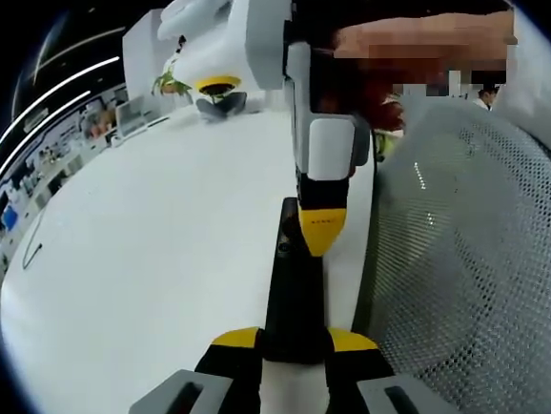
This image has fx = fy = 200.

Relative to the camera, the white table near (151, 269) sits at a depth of 16.6 centimetres.
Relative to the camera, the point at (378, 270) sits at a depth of 15.2 centimetres.
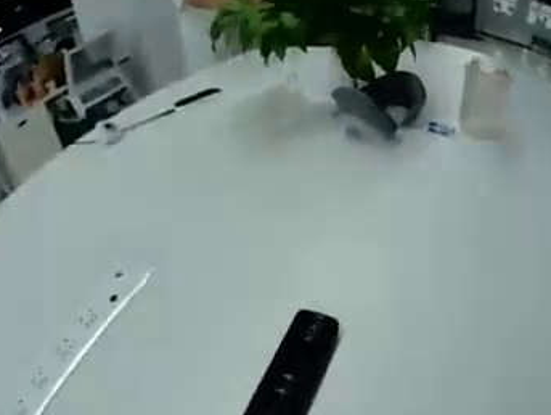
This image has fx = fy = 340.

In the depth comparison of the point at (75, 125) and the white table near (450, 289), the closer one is the white table near (450, 289).
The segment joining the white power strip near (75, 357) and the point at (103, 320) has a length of 4.9 centimetres.
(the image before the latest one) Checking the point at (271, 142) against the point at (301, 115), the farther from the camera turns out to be the point at (271, 142).
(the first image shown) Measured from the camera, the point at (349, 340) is 7.8 centimetres away.
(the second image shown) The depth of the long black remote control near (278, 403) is 20.4 centimetres.
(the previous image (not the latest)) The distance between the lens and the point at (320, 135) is 8.1 centimetres.
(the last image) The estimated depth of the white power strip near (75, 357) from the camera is 26.9 centimetres.
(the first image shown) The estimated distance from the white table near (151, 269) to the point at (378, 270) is 21.4 centimetres.
